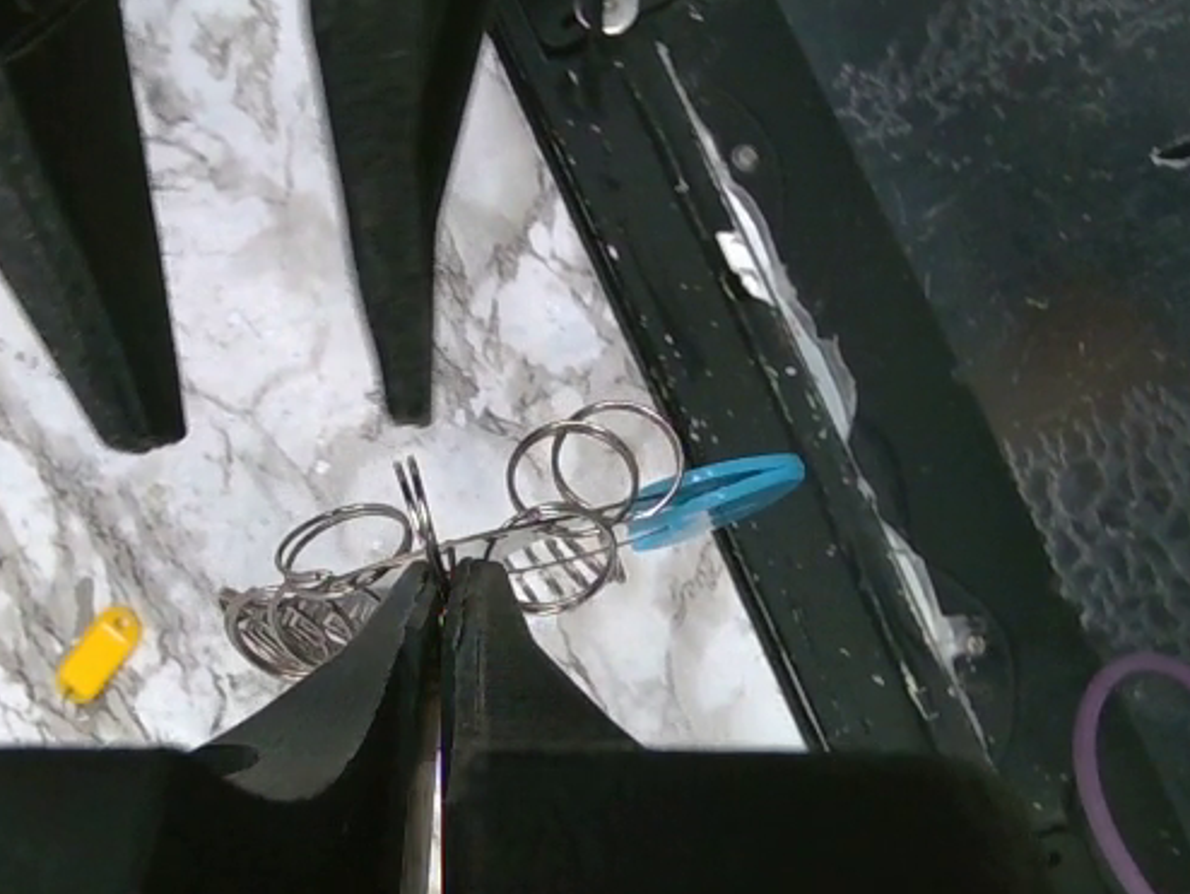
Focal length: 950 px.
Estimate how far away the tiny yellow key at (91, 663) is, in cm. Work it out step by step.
Actual size ≈ 4.8 cm
Endpoints: (66, 695), (132, 612)
Size in pixels = √((132 − 66)² + (695 − 612)²) = 106 px
Distance = focal length × actual size / size in pixels = 950 × 4.8 / 106 = 43.0 cm
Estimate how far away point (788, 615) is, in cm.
42.2
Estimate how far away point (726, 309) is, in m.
0.43
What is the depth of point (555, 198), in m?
0.44
